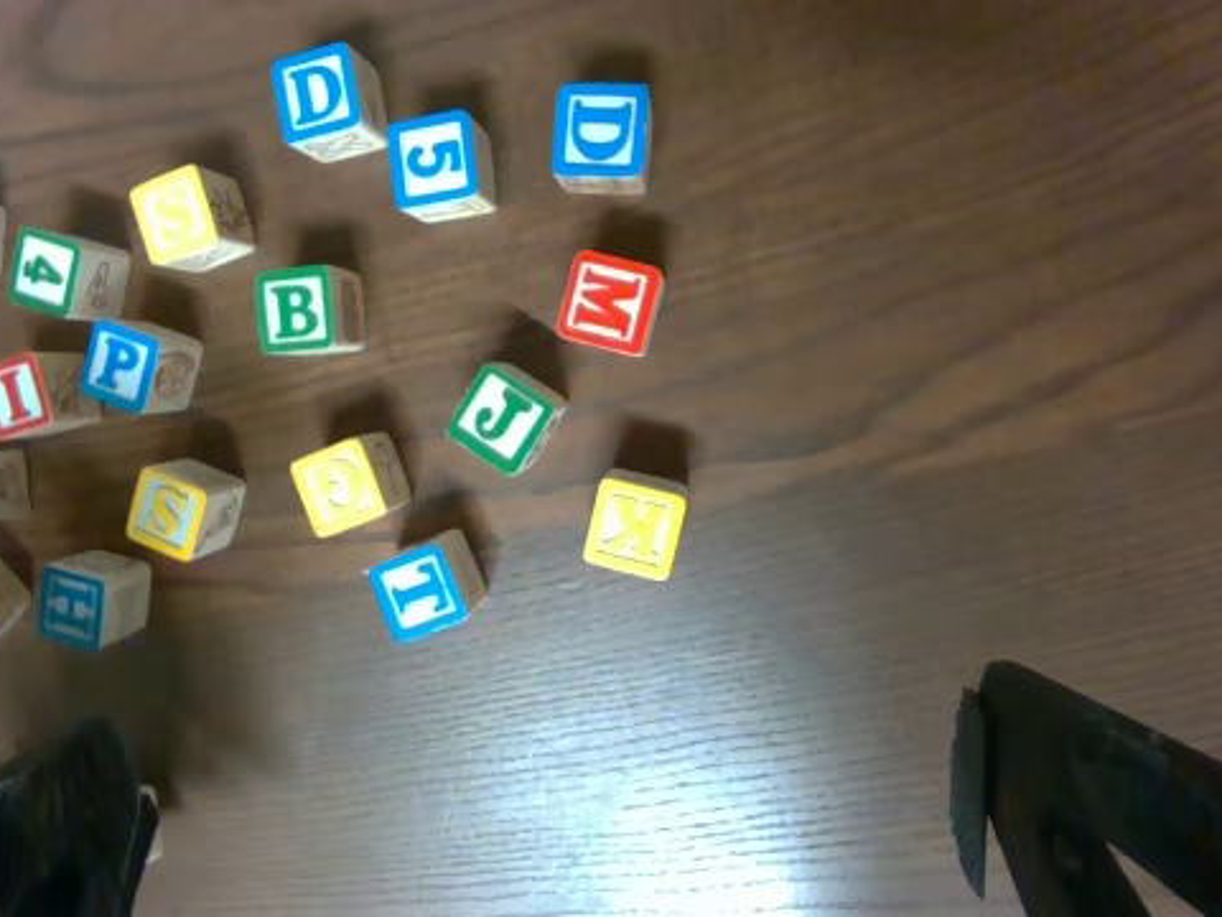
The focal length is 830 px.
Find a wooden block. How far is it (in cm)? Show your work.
Pixel: (439, 141)
Edges: (394, 175), (492, 158)
Size in pixels = sqrt((492 - 394)^2 + (175 - 158)^2) = 99 px
True size ≈ 3.5 cm
Distance from the camera = focal length * true size / size in pixels = 830 * 3.5 / 99 = 29.3 cm
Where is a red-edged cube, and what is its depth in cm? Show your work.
Pixel: (614, 284)
Edges: (599, 348), (622, 259)
Size in pixels = sqrt((622 - 599)^2 + (348 - 259)^2) = 92 px
True size ≈ 3.0 cm
Distance from the camera = focal length * true size / size in pixels = 830 * 3.0 / 92 = 27.1 cm
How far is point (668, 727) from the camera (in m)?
0.318
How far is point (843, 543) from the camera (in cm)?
29.7
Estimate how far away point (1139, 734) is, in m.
0.073
